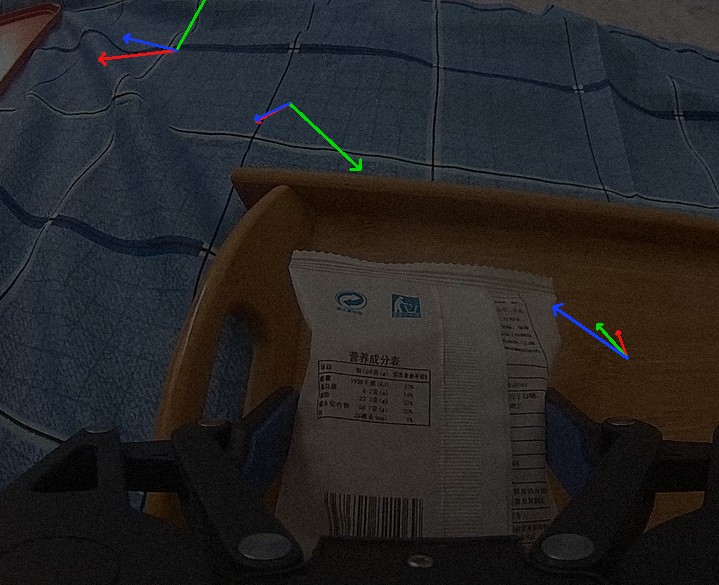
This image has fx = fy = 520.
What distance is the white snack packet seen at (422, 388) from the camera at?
5.3 inches

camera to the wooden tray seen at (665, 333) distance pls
8.5 inches

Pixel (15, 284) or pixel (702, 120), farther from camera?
Pixel (702, 120)

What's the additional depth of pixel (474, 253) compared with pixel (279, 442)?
4.7 inches

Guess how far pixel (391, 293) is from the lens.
6.1 inches

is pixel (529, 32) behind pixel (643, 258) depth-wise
Yep

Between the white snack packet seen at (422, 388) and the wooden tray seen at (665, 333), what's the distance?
6.0 inches

